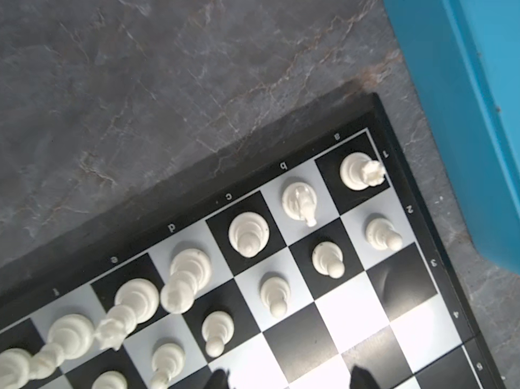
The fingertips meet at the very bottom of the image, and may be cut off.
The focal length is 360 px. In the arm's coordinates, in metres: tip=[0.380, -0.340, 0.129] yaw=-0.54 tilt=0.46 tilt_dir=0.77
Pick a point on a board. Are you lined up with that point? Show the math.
Board: at (386, 318)
Spot straight below the gripper: (266, 282)
Offset right in the image: about 0.065 m
Offset up in the image: about -0.023 m
Image right, in the arm's axes = (cos(yaw), sin(yaw)) = (cos(-0.54), sin(-0.54)) = (0.858, -0.514)
Image up, in the arm's axes = (-sin(yaw), cos(yaw)) = (0.514, 0.858)
Move = offset right * image right + offset up * image up = 0.065 * (0.858, -0.514) + (-0.023) * (0.514, 0.858) = (0.044, -0.053) m
Goal = tip + move = (0.380, -0.340) + (0.044, -0.053) = (0.424, -0.393) m
Length of the move = sqrt(0.044^2 + (-0.053)^2) = 0.069 m
Lined up (within 0.02 m)? 0.069 >= 0.02, so no
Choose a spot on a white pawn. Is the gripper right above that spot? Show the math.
White pawn: at (111, 384)
Spot straight below the gripper: (266, 282)
Offset right in the image: about -0.076 m
Offset up in the image: about -0.044 m
Image right, in the arm's axes = (cos(yaw), sin(yaw)) = (cos(-0.54), sin(-0.54)) = (0.858, -0.514)
Image up, in the arm's axes = (-sin(yaw), cos(yaw)) = (0.514, 0.858)
Move = offset right * image right + offset up * image up = -0.076 * (0.858, -0.514) + (-0.044) * (0.514, 0.858) = (-0.088, 0.001) m
Goal = tip + move = (0.380, -0.340) + (-0.088, 0.001) = (0.292, -0.339) m
Length of the move = sqrt((-0.088)^2 + 0.001^2) = 0.088 m
Lined up (within 0.02 m)? 0.088 >= 0.02, so no
